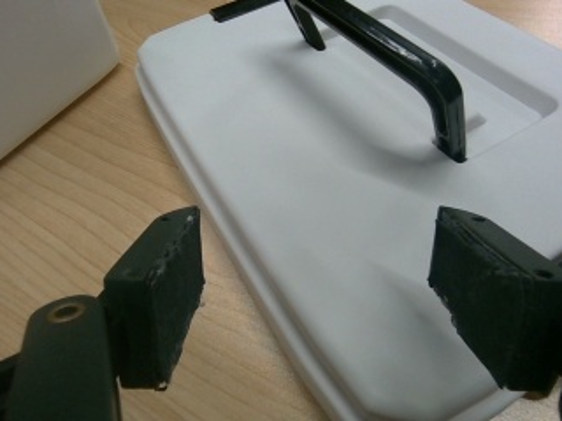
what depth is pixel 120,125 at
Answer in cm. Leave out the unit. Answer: 21.4
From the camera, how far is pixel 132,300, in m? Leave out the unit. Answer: 0.069
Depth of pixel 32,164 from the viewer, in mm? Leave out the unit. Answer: 202
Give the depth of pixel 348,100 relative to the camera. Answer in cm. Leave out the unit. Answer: 16.8
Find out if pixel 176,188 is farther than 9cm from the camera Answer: Yes
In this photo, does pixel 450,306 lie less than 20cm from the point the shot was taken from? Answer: Yes
